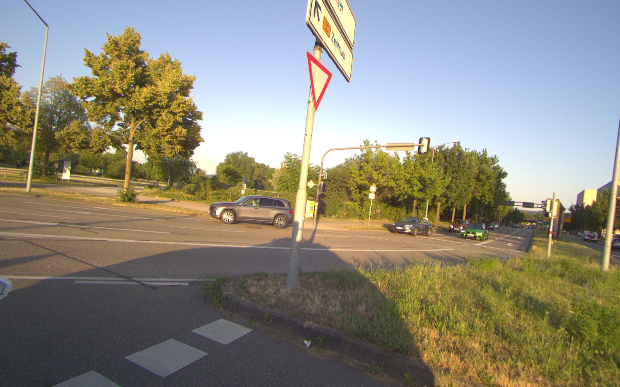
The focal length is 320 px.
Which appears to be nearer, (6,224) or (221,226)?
(6,224)

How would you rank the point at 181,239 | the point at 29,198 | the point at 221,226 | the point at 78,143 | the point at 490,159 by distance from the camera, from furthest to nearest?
the point at 490,159, the point at 78,143, the point at 29,198, the point at 221,226, the point at 181,239

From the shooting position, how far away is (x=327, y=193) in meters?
33.0

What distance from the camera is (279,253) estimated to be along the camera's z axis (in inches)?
365

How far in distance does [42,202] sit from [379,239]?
1756cm

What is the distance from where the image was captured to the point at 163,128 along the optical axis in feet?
60.3

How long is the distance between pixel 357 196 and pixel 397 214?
9795 mm

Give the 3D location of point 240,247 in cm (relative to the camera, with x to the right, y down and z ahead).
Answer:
(-207, 130, 935)

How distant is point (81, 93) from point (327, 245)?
58.3 ft

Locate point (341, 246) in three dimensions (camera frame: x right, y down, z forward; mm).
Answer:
(1205, 1717, 12811)

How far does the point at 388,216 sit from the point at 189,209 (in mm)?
26366

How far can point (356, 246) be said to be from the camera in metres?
13.6

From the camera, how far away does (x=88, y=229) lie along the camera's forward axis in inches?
365

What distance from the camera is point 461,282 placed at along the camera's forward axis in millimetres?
6595

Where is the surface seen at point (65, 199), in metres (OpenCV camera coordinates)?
(-13.64, -0.14, 17.69)

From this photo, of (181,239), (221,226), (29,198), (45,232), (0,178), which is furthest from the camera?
(0,178)

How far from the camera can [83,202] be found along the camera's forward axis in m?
17.7

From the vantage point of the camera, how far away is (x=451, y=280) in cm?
662

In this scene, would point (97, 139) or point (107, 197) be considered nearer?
point (97, 139)

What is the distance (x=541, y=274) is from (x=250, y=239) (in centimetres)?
923

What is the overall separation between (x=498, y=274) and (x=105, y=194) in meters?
26.4

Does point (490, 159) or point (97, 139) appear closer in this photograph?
point (97, 139)

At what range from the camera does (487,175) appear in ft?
174
